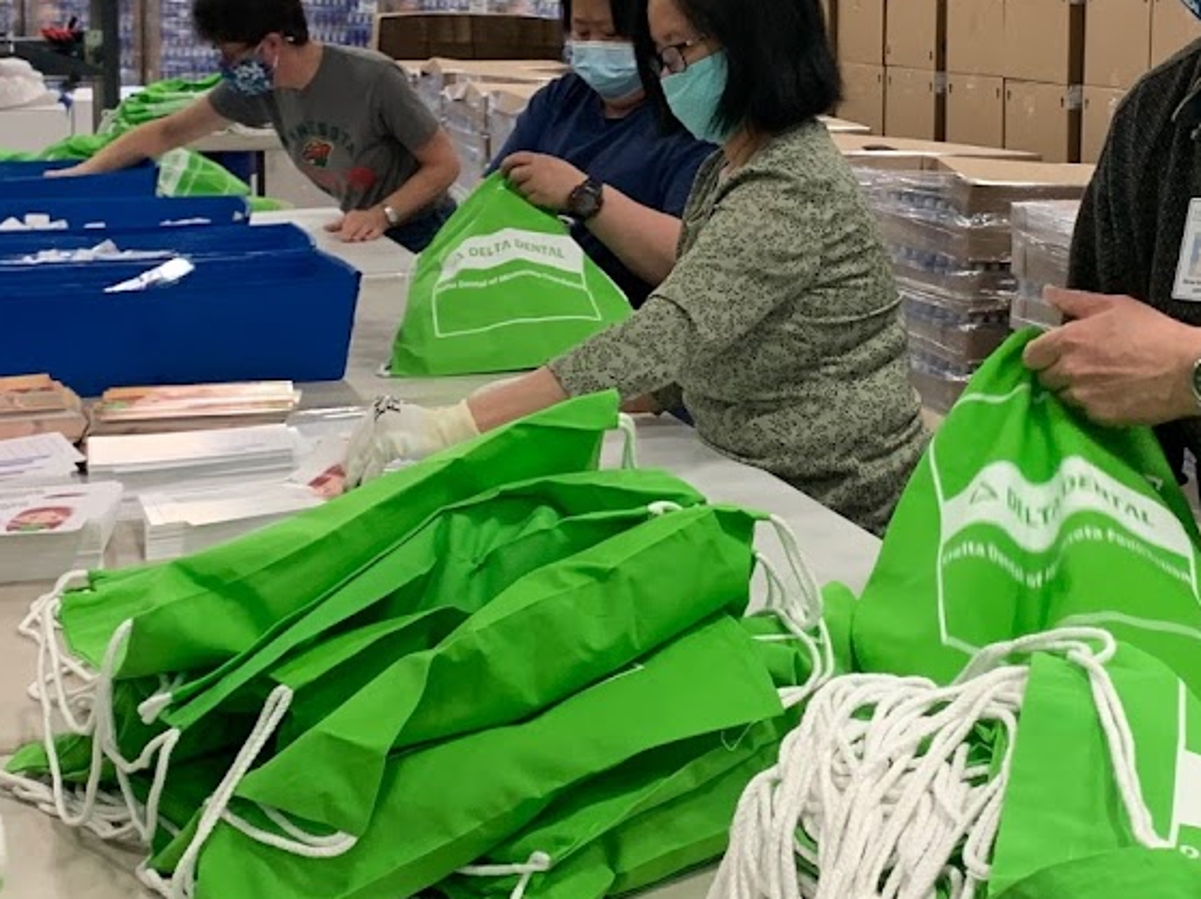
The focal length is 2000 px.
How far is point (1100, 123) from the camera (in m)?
7.28
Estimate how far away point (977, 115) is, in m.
8.09
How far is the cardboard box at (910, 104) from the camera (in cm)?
860.2
